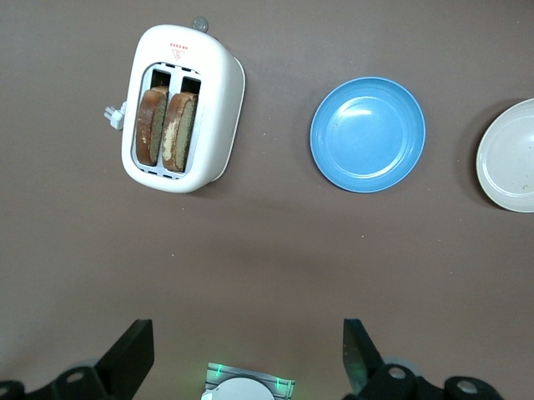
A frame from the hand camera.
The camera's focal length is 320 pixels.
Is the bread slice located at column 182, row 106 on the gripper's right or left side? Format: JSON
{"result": "left"}
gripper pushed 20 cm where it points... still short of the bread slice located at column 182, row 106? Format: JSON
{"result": true}
